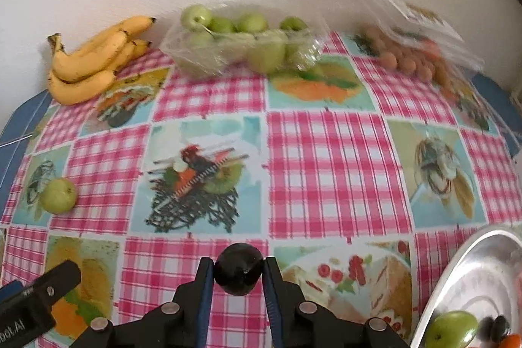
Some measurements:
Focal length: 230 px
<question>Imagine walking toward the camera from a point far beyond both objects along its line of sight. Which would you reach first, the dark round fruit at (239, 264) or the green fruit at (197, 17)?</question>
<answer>the green fruit</answer>
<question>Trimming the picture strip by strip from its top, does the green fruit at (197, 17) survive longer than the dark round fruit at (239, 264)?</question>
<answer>no</answer>
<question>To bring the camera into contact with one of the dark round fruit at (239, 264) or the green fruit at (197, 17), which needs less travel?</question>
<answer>the dark round fruit</answer>
